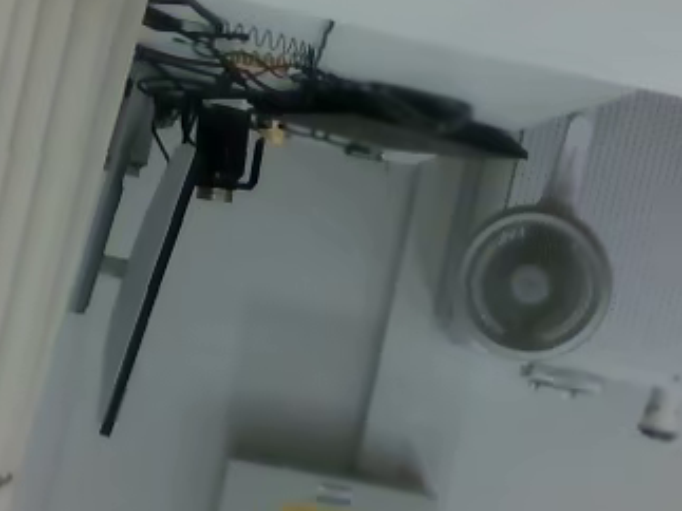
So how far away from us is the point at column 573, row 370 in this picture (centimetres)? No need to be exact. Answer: approx. 248 centimetres
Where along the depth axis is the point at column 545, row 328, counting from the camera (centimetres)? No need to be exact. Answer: approx. 217 centimetres
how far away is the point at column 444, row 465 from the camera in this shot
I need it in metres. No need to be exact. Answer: approx. 2.53 metres
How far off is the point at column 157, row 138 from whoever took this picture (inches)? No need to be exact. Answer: approx. 75 inches
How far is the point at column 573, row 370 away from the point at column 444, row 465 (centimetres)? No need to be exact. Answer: approx. 31 centimetres
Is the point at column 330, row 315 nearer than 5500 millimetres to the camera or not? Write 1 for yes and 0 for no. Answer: 1
